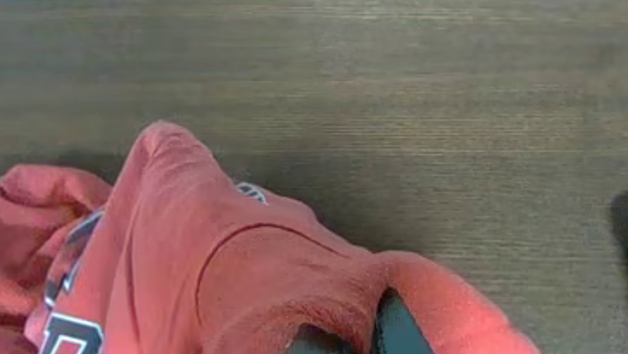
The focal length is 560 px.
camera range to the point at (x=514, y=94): 40 centimeters
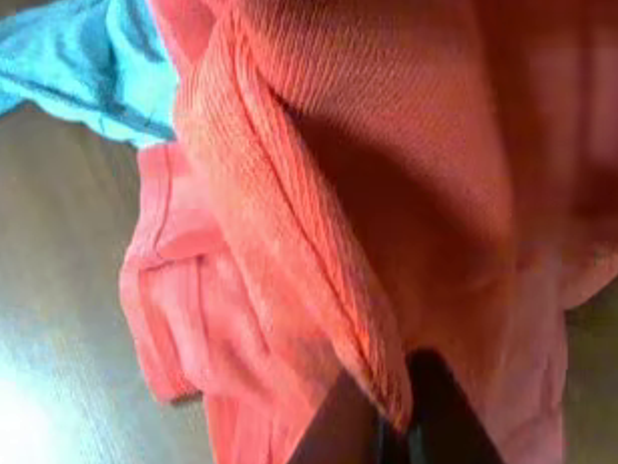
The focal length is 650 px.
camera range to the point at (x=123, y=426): 36 centimeters
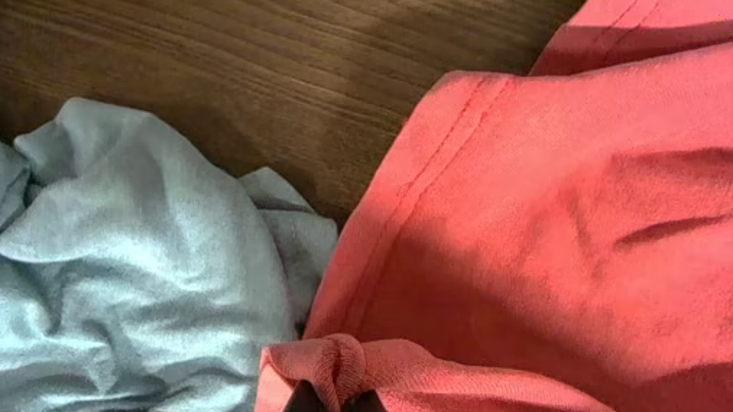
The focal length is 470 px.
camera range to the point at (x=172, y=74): 17 centimeters
